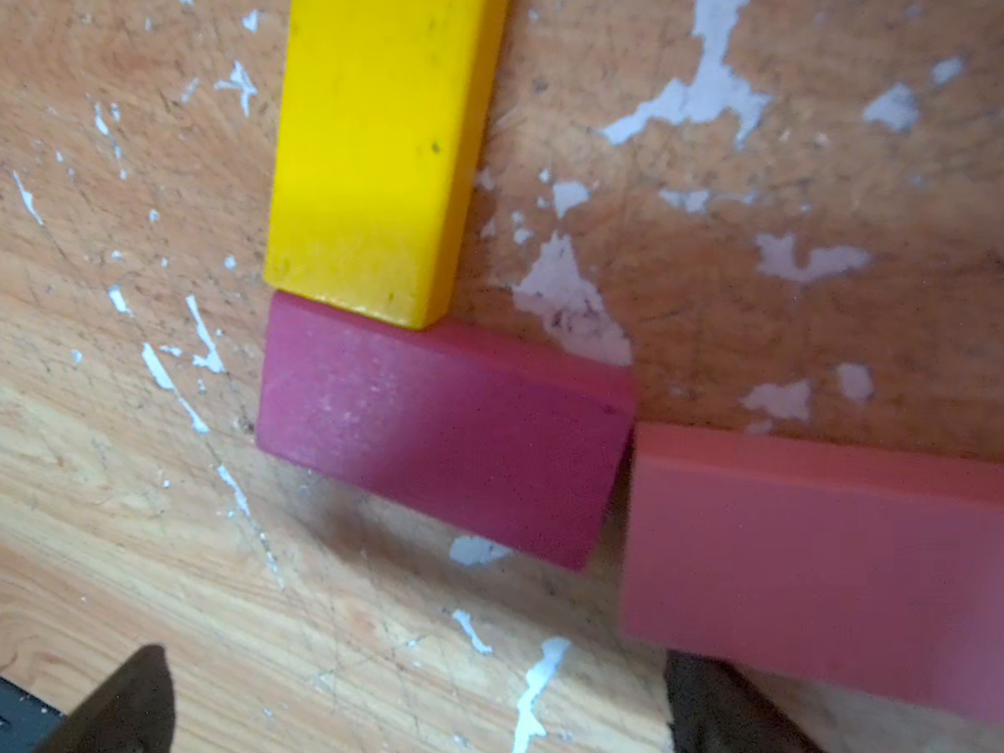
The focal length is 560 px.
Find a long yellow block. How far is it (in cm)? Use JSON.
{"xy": [391, 79], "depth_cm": 8.1}
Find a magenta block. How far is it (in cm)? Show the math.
Pixel: (442, 435)
Opposite edges: (263, 378), (616, 473)
Apparent size = sqrt((616 - 263)^2 + (473 - 378)^2) = 366 px
Physical size ≈ 5.9 cm
Depth = focal length * physical size / apparent size = 560 * 5.9 / 366 = 9.0 cm
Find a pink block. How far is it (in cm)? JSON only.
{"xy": [897, 585], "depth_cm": 7.4}
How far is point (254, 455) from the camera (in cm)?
12.3
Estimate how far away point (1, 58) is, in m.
0.123
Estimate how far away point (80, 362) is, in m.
0.134
